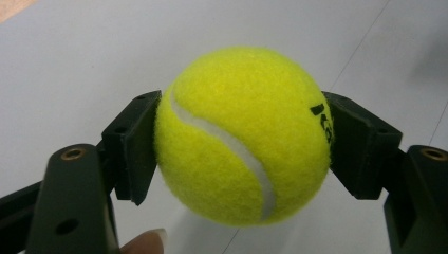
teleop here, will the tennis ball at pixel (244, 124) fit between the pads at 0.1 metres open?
Yes.
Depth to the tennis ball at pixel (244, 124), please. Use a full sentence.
The range from the camera to the tennis ball at pixel (244, 124) is 0.072 metres.
